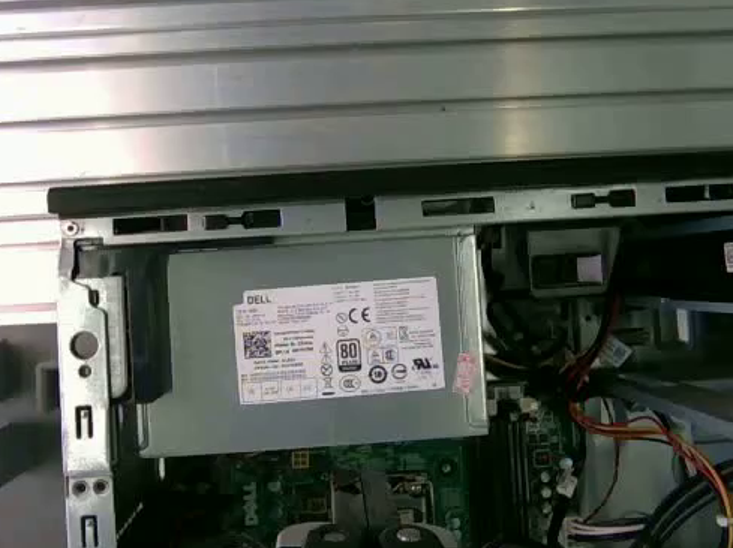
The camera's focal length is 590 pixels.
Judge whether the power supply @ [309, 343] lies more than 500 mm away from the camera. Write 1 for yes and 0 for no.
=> 0
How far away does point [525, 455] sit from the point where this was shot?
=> 369 mm.
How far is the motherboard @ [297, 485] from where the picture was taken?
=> Looks like 358 mm.
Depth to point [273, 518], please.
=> I'd say 356 mm.
